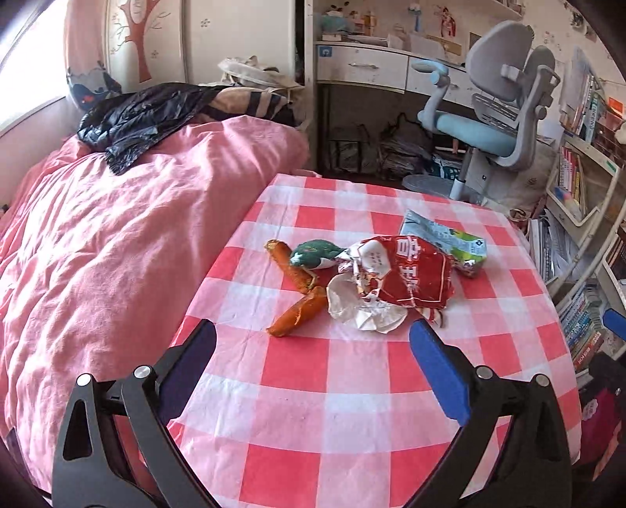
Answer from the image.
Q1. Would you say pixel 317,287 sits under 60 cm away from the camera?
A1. yes

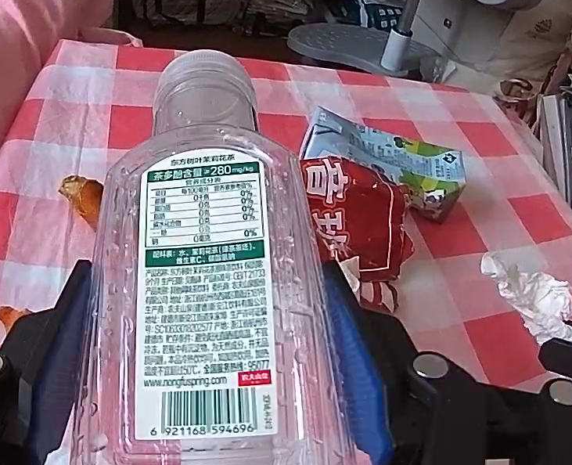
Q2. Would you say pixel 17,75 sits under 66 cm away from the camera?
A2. yes

